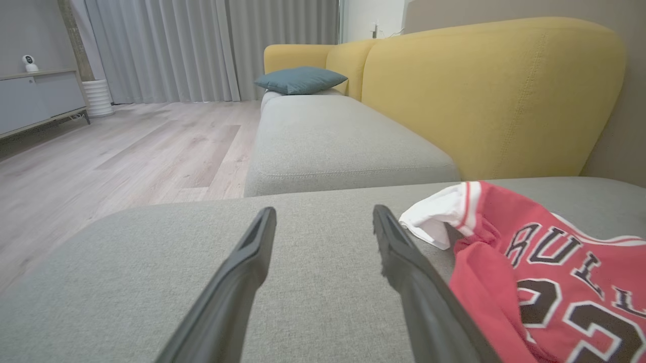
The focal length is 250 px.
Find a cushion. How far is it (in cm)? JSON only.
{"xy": [304, 79], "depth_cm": 155.3}
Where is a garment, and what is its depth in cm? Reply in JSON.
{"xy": [548, 286], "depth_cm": 17.6}
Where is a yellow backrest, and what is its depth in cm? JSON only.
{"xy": [503, 87], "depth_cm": 55.1}
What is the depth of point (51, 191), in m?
1.144
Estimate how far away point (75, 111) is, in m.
2.130
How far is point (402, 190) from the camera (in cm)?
43.0
